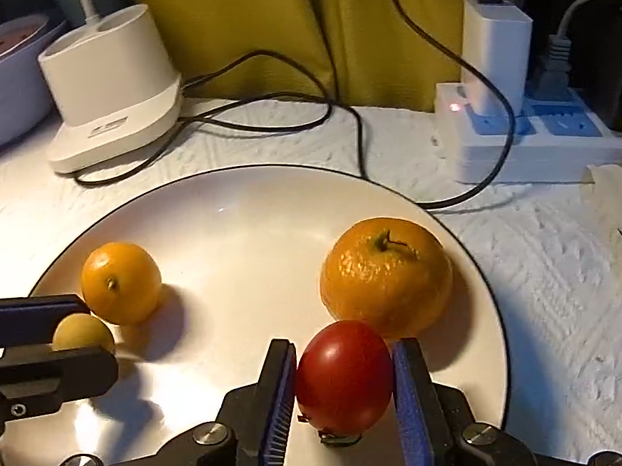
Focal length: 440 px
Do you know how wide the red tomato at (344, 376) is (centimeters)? 3.2 cm or so.
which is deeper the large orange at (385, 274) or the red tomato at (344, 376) Looks like the large orange.
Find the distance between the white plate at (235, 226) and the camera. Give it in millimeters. Estimated at 188 mm.
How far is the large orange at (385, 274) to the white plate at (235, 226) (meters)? Looks like 0.084 m.
